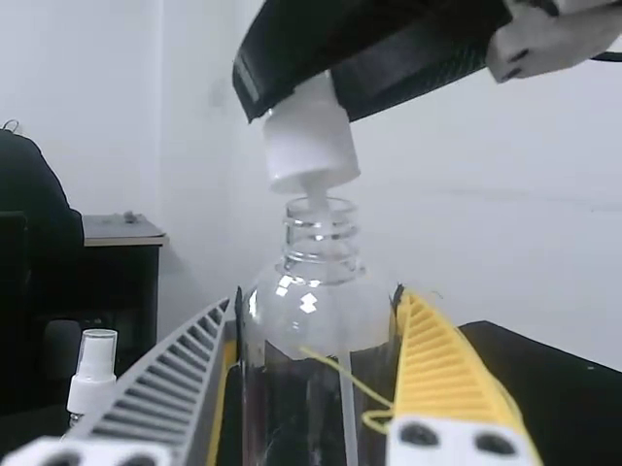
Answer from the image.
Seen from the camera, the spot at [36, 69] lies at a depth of 160.4 cm.
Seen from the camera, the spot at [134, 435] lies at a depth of 7.9 cm.
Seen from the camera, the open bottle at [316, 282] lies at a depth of 11.5 cm.
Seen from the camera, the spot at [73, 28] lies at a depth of 162.3 cm.
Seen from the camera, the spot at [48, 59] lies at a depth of 161.1 cm.
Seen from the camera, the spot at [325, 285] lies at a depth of 11.4 cm.
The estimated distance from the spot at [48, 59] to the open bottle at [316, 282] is 186.2 cm.
